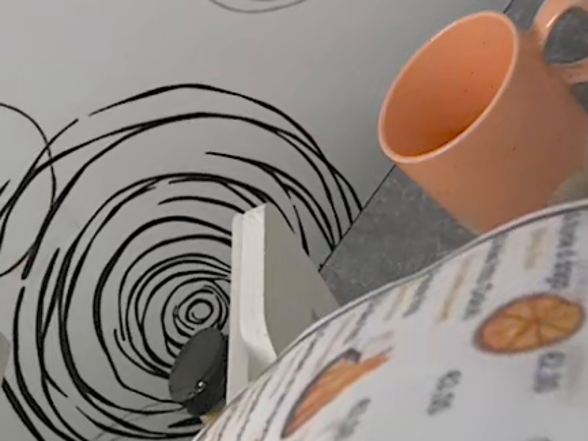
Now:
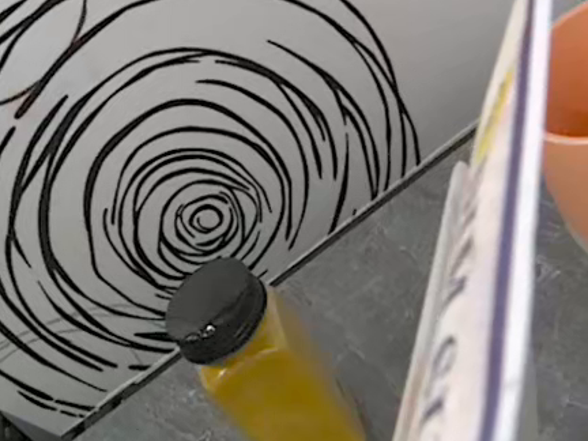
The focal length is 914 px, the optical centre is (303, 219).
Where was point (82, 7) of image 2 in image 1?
[51, 176]
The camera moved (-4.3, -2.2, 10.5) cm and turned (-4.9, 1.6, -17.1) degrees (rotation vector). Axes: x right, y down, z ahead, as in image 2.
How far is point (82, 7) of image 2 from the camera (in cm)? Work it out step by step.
Match in image 1: (51, 176)
Lens distortion: small, but non-square pixels can throw off triangulation
Estimated depth ~ 50.2 cm
